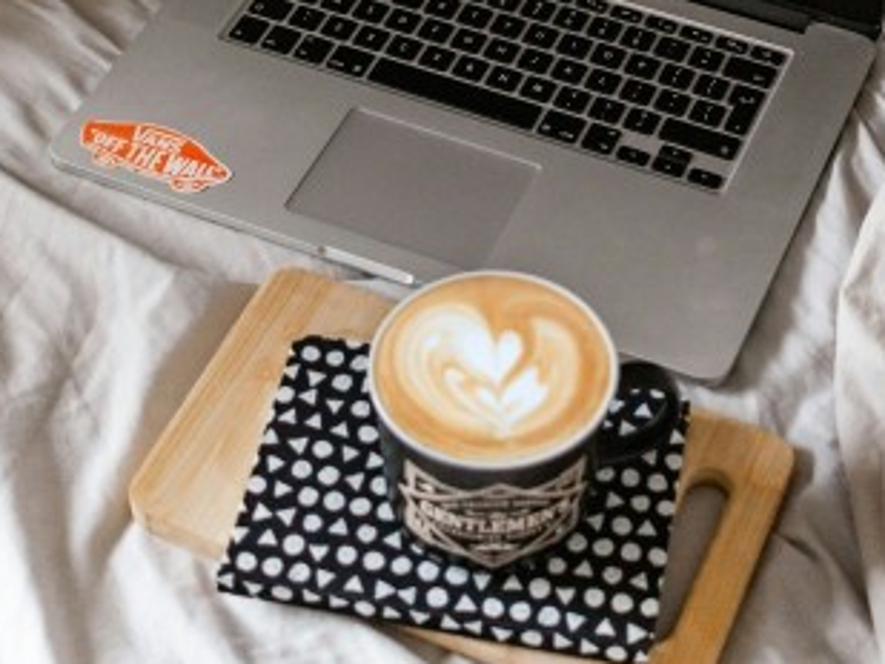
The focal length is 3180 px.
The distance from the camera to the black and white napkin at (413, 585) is 5 ft.
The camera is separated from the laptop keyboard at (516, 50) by 5 ft.
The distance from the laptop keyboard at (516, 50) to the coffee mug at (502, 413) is 1 ft.
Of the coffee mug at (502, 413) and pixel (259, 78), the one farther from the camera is pixel (259, 78).
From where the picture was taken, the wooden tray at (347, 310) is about 5 ft away.
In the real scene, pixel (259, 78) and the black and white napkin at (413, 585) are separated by 1 ft, point to point.
